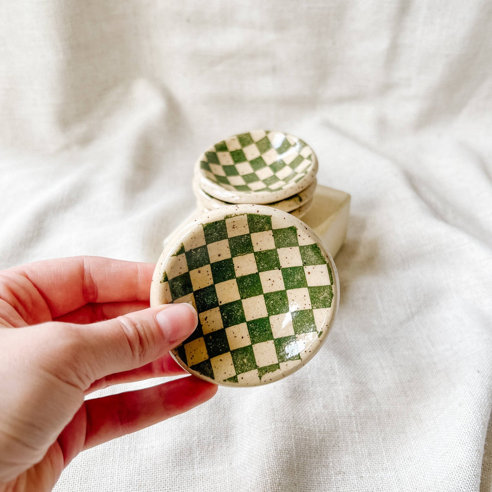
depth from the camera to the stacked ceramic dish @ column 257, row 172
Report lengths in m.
0.505 metres
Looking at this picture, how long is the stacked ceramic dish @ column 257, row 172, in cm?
8.4 centimetres
